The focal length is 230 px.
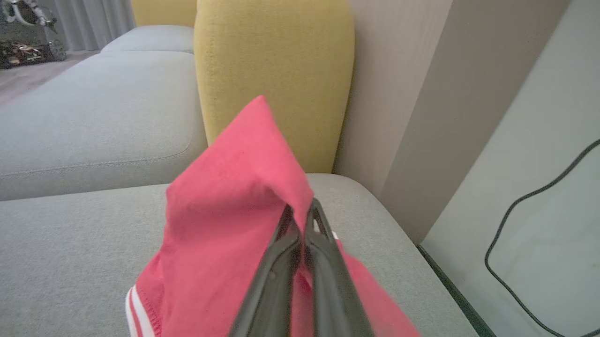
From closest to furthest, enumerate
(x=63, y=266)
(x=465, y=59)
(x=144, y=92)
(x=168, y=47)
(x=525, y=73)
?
1. (x=63, y=266)
2. (x=465, y=59)
3. (x=525, y=73)
4. (x=144, y=92)
5. (x=168, y=47)

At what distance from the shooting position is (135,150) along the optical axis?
1.649ft

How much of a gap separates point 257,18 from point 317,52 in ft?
0.378

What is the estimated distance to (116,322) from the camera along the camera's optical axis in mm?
208

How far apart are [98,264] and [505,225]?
0.658 metres

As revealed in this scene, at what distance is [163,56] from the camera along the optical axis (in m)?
1.089

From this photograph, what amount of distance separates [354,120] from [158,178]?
18.12 inches

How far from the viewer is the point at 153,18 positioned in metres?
2.131

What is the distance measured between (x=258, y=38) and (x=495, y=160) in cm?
50.5

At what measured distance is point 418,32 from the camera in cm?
34.4

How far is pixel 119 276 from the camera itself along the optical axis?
0.242m

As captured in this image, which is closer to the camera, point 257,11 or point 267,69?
point 257,11

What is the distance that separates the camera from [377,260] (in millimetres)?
302

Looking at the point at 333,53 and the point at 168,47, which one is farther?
the point at 168,47

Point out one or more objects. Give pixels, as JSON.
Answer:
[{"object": "red shirt", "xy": [220, 220]}]

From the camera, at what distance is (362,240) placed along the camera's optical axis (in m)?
0.332

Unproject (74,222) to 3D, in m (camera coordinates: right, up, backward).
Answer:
(-0.299, -0.047, -0.295)

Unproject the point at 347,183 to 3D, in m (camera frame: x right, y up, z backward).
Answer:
(0.096, 0.008, -0.470)
